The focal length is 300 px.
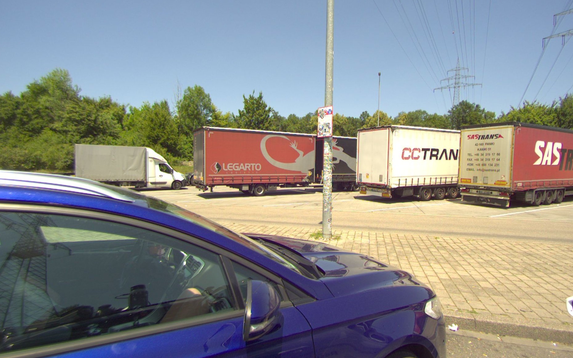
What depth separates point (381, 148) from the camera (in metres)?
16.1

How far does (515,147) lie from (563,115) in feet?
101

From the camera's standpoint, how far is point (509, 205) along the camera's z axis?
14.9 m

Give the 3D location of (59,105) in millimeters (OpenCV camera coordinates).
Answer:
(-31939, -9881, 42672)

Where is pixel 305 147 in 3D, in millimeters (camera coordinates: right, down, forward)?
(1286, -2069, 20733)

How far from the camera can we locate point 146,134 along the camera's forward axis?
122 feet

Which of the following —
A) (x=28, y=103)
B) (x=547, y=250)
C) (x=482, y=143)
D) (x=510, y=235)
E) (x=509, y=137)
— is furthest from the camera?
(x=28, y=103)

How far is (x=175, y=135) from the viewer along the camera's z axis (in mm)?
39796

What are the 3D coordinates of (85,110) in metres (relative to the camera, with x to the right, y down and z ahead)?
(-23.71, -7.69, 35.70)

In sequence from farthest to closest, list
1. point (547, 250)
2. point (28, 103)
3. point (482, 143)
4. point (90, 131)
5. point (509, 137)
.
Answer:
point (28, 103) > point (90, 131) > point (482, 143) > point (509, 137) > point (547, 250)

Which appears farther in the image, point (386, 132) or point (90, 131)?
point (90, 131)

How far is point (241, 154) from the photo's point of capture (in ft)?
60.6

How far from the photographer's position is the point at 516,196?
1537 cm

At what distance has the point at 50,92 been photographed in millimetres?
39377

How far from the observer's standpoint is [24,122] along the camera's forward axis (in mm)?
38938

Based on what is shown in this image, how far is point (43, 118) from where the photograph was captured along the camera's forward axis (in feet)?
159

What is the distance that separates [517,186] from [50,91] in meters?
49.9

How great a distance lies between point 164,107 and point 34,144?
15.6 metres

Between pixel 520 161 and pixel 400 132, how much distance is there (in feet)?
18.3

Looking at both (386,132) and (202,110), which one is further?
(202,110)

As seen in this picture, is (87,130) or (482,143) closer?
(482,143)

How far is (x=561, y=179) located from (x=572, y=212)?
5.81m

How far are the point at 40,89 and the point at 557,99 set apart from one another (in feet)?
224
